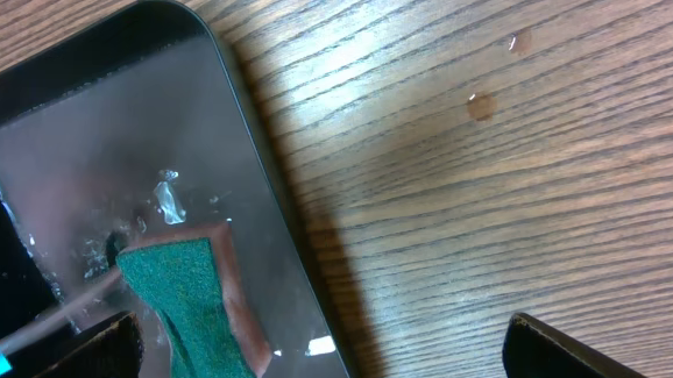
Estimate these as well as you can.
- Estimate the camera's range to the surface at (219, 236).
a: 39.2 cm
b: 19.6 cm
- b
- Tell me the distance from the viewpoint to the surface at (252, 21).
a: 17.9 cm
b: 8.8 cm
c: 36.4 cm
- a
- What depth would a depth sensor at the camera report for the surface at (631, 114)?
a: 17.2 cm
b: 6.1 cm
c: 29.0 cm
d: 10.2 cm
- a
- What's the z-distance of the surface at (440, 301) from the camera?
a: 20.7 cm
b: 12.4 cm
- a
